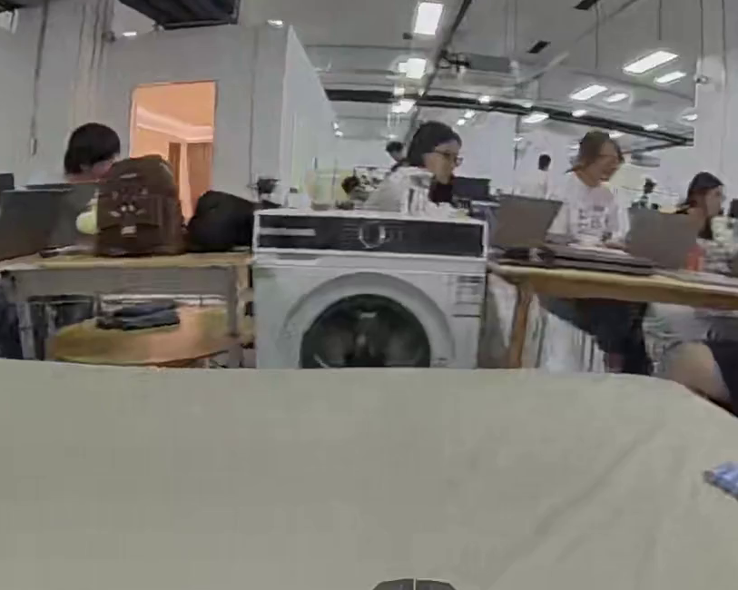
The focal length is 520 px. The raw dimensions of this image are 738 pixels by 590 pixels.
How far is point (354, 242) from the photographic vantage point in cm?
127.5

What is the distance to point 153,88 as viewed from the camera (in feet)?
18.983

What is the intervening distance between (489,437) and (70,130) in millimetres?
6190

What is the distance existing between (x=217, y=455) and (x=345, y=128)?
297.03 inches

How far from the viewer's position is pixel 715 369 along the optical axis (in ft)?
3.895

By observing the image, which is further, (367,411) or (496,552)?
(367,411)

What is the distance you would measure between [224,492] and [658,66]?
7953 mm

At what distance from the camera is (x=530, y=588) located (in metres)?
0.354

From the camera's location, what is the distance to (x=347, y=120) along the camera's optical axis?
24.915ft

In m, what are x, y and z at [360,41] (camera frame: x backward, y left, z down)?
(-7.145, 0.174, -3.773)

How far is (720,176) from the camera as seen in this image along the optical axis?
5.216 m

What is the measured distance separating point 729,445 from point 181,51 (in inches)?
262.39

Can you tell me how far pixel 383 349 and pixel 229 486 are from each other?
88.2 cm

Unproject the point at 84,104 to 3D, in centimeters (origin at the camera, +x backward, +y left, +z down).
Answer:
(-539.2, 339.2, -233.6)

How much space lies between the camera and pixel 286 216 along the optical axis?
4.202 ft

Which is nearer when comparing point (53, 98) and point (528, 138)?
point (53, 98)

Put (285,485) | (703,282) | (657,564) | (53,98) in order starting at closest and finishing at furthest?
(657,564) → (285,485) → (703,282) → (53,98)

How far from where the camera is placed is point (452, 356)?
4.381 feet

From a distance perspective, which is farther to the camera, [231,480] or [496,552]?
[231,480]

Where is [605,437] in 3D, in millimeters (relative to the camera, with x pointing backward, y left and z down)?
(-643, -326, 193)

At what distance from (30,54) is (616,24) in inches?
315.14

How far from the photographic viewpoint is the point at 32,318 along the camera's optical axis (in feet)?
5.101

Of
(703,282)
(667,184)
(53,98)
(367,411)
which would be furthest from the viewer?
(667,184)
